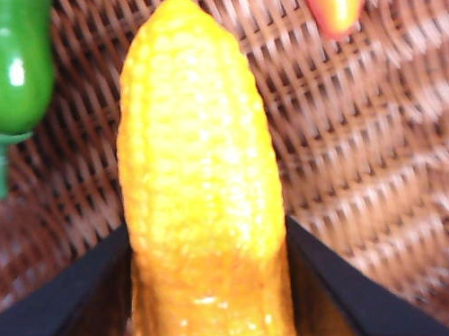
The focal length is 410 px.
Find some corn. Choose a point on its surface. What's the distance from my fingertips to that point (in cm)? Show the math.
Where the fingertips would meet: pixel (214, 228), depth ≈ 12.3 cm
Corn: pixel (198, 176), depth ≈ 9.3 cm
Forward = object depth - fingertip depth = 9.3 - 12.3 = -3.0 cm
Right of the fingertips ≈ -0.4 cm
Down from the fingertips ≈ -1.9 cm
Straight-line distance = √(forward² + right² + down²) = √((-3.0)² + (-0.4)² + (-1.9)²) = 3.6 cm
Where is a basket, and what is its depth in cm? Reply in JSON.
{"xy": [380, 112], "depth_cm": 15.1}
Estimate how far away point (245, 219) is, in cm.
9.3
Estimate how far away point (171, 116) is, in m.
0.096
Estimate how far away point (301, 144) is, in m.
0.153
